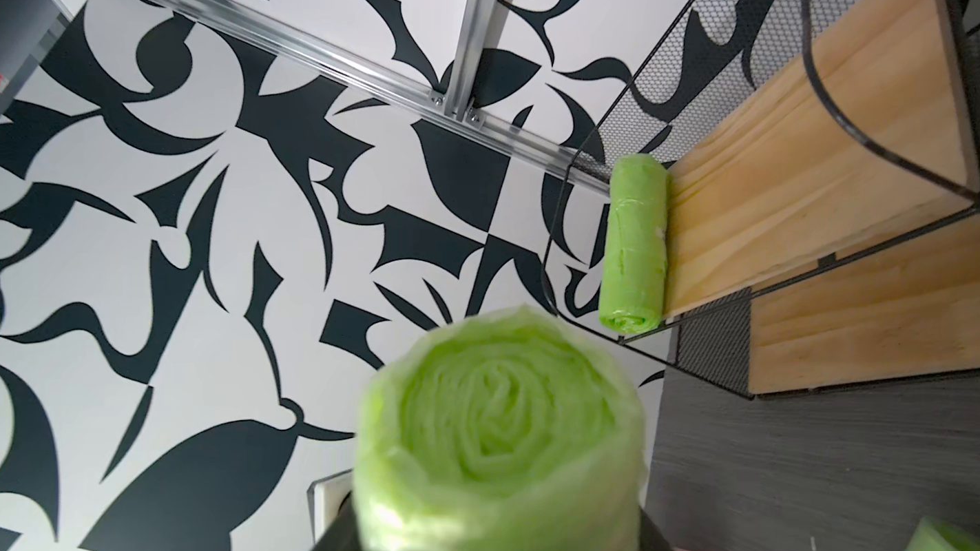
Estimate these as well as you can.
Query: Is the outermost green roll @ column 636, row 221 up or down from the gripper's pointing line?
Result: Go down.
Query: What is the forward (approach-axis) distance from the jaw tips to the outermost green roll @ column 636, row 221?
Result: Looks like 29.6 centimeters.
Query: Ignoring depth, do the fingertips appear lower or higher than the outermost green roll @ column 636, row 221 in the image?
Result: The fingertips are lower in the image.
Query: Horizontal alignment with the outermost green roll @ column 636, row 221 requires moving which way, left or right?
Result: I'm going with right.
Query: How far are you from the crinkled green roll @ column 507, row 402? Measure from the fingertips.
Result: My estimate: 3.3 centimeters.
